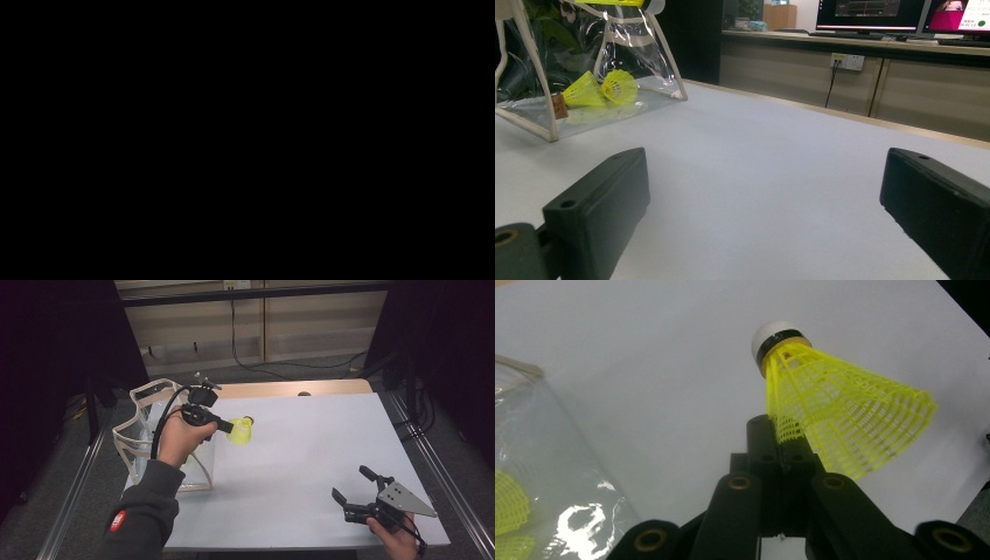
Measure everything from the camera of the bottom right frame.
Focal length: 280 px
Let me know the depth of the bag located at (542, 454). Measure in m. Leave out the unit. 0.248
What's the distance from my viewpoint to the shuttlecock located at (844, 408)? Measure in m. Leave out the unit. 0.118
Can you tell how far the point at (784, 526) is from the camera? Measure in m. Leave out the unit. 0.082
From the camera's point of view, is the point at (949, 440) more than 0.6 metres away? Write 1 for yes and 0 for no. 0
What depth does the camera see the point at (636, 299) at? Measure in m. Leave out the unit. 0.313
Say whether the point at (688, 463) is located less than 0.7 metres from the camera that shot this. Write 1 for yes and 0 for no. 1
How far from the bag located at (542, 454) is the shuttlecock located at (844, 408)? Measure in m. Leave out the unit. 0.259
